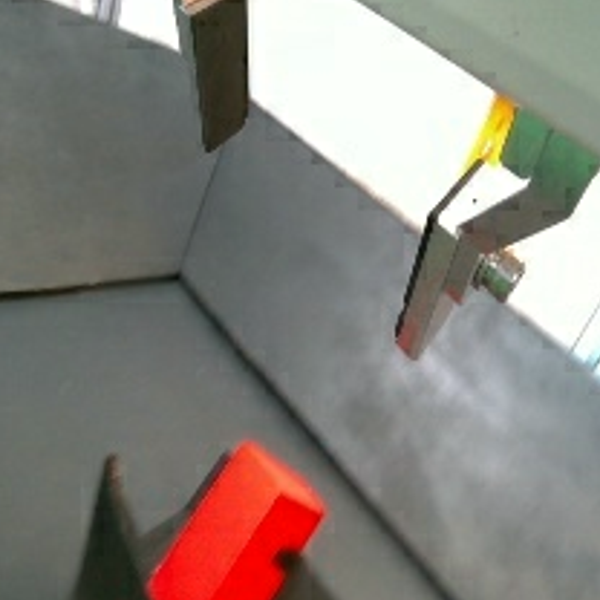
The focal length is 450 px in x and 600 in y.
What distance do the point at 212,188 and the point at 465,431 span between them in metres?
0.348

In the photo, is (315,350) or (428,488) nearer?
(428,488)

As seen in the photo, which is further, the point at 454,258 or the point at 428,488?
the point at 428,488

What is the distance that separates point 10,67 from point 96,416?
0.243m

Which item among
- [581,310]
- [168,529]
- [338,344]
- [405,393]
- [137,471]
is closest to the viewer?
[168,529]

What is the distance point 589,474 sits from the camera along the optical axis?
1.233 ft

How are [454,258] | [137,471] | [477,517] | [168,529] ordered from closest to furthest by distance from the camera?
[454,258] → [168,529] → [137,471] → [477,517]

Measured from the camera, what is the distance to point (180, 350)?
16.82 inches

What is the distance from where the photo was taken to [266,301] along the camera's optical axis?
1.563 ft

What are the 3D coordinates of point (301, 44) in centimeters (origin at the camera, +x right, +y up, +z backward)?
(0.2, 29.4, -69.4)

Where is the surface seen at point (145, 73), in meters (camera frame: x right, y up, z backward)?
(-0.170, 0.187, -0.489)

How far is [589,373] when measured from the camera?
0.410 m

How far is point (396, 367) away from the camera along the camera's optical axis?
0.430 meters

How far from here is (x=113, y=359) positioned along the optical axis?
0.377 meters

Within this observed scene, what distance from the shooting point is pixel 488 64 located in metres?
0.079

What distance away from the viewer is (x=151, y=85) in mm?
494

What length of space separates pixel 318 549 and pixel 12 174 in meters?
0.341

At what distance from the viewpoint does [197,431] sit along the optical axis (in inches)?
14.32

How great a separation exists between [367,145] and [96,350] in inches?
16.10

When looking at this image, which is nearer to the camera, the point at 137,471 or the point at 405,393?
the point at 137,471

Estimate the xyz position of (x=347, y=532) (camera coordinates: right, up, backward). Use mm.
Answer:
(38, -140, -363)

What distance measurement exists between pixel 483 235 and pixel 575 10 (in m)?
0.049

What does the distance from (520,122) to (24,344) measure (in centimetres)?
36.2
